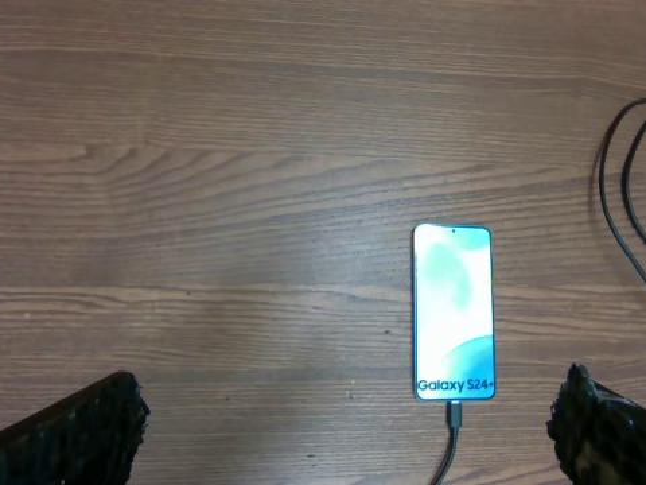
How far is the point at (613, 388) located from the point at (459, 30) (inches)? Answer: About 15.4 inches apart.
How far is the point at (337, 217) located from the point at (642, 310) (inches)? Answer: About 12.7 inches apart.
How far is the point at (389, 414) located from the point at (350, 163) (inches)? Answer: About 9.1 inches apart.
does the point at (642, 310) sit further than 10 inches away from the lens Answer: Yes.
Please tell me the depth of the point at (329, 138) as seen from the camera. Use inches. Answer: The depth is 16.4 inches.
Distance from camera: which is greater, the point at (459, 30) or the point at (389, 414)? Answer: the point at (459, 30)
What distance is the point at (350, 163) from the camera at (inches)? Answer: Roughly 16.3 inches.
